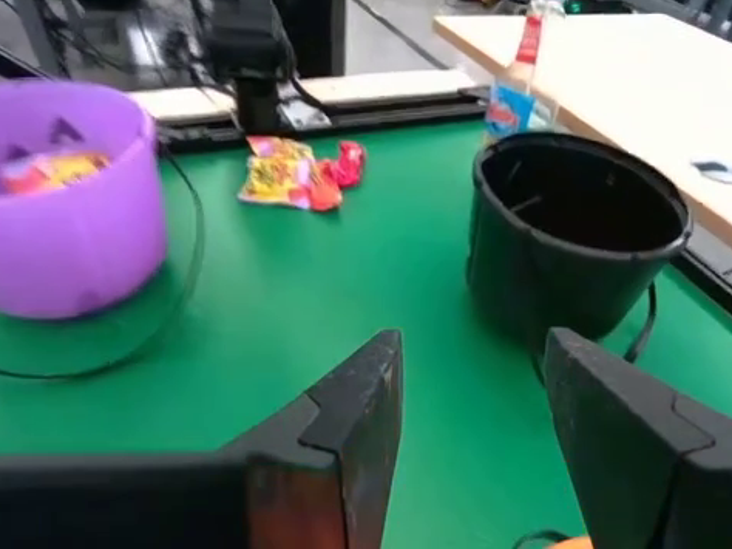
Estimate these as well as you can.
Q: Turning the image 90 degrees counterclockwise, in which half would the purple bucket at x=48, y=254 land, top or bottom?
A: bottom
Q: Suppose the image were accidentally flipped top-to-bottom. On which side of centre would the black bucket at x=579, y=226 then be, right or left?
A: right
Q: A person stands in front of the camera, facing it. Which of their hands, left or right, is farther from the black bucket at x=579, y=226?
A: right
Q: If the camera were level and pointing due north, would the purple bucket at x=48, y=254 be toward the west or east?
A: west
